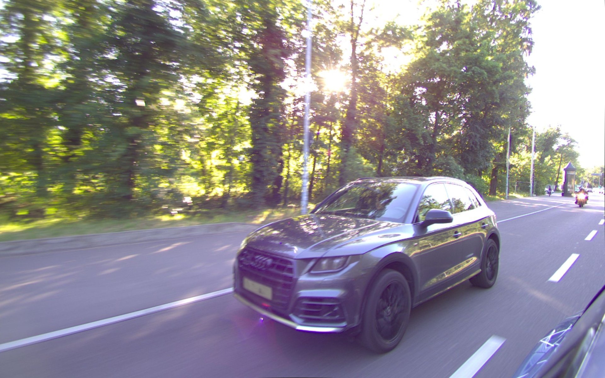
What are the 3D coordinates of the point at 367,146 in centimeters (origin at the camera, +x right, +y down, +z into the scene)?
(463, -250, 2093)

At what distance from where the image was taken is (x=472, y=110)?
27.0 m

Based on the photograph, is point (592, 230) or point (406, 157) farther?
point (406, 157)

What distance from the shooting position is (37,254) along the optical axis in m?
6.63

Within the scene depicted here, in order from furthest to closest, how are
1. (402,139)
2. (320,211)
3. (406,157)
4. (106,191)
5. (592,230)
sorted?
(406,157)
(402,139)
(592,230)
(106,191)
(320,211)

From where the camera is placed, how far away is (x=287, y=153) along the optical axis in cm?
2012

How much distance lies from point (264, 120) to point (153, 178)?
218 inches

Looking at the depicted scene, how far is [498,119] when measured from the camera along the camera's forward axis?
25.9 m

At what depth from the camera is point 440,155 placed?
91.2 feet

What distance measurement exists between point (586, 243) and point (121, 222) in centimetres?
1259

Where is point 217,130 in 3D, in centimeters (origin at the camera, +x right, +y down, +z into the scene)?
(-408, -269, 1582)

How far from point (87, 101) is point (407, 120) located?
18.0 m

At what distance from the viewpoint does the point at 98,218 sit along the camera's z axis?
8.97 metres

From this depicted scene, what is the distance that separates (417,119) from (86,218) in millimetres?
19474

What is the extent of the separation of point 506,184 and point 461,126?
542 inches

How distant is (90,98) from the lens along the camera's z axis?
8.97m

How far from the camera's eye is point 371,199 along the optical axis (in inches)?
212

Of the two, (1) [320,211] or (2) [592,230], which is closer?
(1) [320,211]

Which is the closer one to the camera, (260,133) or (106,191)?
(106,191)

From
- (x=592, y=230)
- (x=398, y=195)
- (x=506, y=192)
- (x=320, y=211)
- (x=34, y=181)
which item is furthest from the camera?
(x=506, y=192)

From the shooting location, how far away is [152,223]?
920 centimetres

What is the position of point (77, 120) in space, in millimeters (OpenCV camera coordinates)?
(-6292, -1780, 8929)

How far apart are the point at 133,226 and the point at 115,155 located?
1.97m
